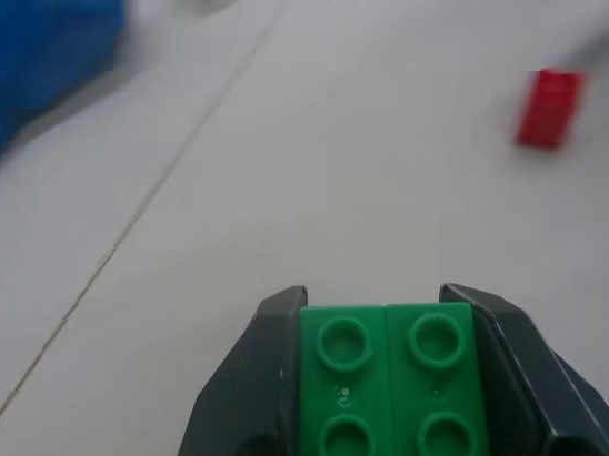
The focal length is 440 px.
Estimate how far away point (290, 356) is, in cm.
6.9
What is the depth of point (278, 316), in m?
0.077
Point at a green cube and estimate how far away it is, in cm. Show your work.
Pixel: (395, 413)
Endpoints: (391, 403), (482, 396)
Apparent size = √((482 - 391)² + (403 - 396)²) = 91 px
Real size ≈ 1.5 cm
Distance from the camera = focal length · real size / apparent size = 440 · 1.5 / 91 = 7.3 cm
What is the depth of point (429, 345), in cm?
7.7
